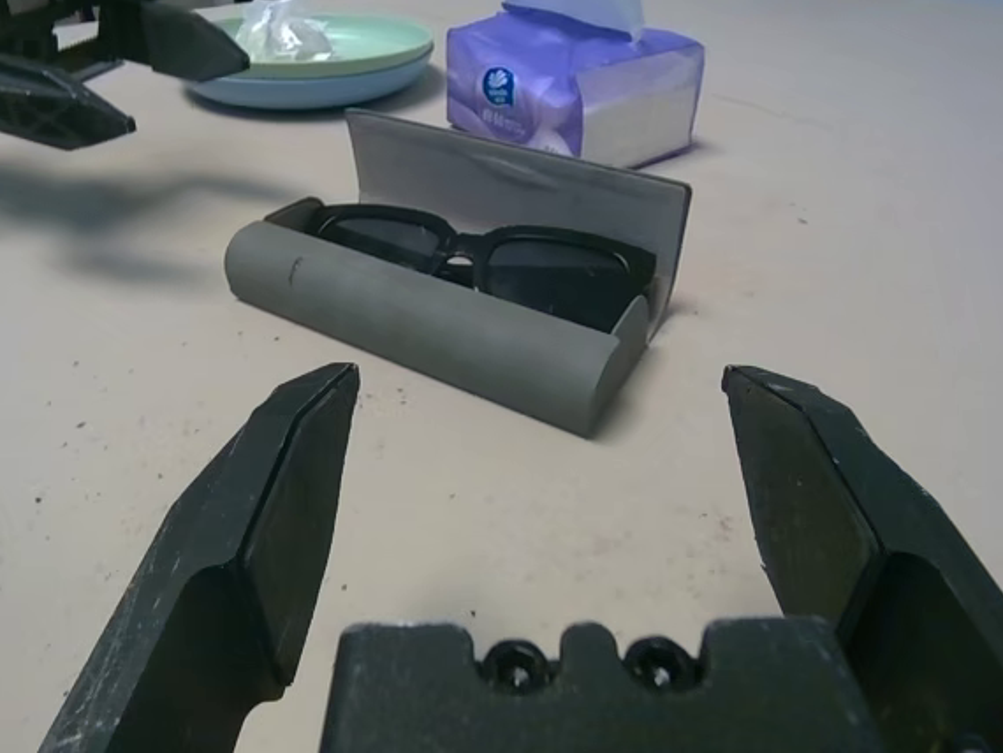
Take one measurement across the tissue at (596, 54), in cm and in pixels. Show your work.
Physical span ≈ 14.4 cm
Opposite edges: (452, 29), (700, 72)
Span in the image = √((700 - 452)² + (72 - 29)²) = 252 px
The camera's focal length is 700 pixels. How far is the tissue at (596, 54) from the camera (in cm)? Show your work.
Distance = focal length × physical span / span in the image = 700 × 14.4 / 252 = 40.0 cm
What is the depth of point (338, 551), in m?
0.175
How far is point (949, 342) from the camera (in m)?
0.262
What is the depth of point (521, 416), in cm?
22.0
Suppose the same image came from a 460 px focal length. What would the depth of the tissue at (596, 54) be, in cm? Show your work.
Distance = focal length × physical span / span in the image = 460 × 14.4 / 252 = 26.3 cm
